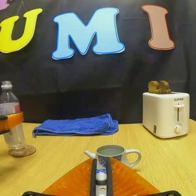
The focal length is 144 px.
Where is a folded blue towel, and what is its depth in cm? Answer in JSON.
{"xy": [76, 126], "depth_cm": 56.7}
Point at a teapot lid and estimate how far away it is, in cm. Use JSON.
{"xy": [101, 176], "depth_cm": 10.1}
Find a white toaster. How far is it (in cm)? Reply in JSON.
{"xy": [166, 113], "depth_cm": 42.2}
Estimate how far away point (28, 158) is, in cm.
34.0
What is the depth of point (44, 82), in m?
0.687
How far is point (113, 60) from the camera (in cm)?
66.3
